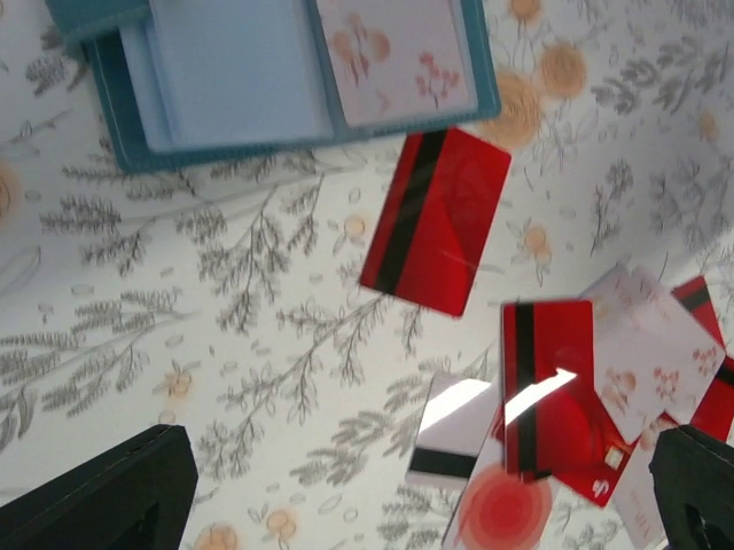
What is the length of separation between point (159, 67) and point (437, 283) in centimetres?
14.0

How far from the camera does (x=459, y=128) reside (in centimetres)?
23.1

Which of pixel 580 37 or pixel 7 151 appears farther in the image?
pixel 580 37

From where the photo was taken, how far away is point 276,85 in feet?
0.645

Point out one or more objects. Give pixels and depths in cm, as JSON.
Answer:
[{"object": "pale flowered card", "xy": [392, 52], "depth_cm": 20.6}]

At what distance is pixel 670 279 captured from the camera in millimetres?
270

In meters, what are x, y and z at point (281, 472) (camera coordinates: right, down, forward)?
(-0.036, 0.085, 0.216)

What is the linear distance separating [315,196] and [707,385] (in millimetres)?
252

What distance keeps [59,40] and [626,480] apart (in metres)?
0.335

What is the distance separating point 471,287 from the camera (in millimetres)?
236

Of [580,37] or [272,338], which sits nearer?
[272,338]

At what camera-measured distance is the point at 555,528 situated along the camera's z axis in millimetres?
255

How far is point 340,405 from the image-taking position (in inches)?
8.72

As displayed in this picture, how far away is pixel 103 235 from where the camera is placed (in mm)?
195

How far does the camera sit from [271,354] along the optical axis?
0.213 m

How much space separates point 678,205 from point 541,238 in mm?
96

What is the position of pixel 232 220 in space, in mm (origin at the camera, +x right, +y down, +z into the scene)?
(-54, -22, 207)

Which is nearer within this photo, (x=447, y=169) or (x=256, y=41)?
(x=256, y=41)
